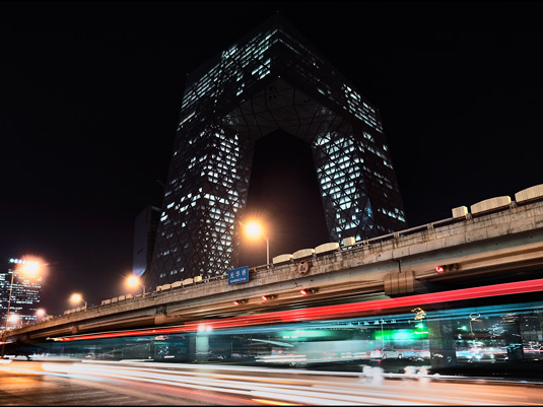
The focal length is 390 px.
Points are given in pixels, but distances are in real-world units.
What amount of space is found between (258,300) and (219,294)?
4374 mm

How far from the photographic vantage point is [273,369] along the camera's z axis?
971 inches

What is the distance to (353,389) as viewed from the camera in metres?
13.9

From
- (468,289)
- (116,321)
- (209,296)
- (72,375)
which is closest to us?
(468,289)

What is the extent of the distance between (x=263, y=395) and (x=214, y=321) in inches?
645

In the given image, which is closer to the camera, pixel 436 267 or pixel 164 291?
pixel 436 267

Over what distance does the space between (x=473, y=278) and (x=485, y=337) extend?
15.6 ft

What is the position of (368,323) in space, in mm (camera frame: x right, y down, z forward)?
(5559, 6848, 22346)

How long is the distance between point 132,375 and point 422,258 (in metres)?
17.1

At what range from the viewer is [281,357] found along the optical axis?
26343mm

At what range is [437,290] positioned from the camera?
22247 millimetres

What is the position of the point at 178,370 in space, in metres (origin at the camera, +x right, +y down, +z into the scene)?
(-5.89, 10.58, 24.61)

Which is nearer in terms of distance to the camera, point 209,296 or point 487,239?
point 487,239

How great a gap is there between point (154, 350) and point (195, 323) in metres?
15.0

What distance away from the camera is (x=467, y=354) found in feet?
95.6

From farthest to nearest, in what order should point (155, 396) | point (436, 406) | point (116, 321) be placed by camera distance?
point (116, 321) > point (155, 396) > point (436, 406)

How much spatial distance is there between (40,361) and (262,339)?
101 ft

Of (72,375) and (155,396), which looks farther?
(72,375)

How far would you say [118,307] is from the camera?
154 feet

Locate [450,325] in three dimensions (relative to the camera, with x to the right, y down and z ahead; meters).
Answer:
(11.72, 8.01, 25.73)

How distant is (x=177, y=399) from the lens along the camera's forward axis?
11.9 m

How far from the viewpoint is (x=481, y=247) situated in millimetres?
19333

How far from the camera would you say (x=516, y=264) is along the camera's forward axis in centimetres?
1872
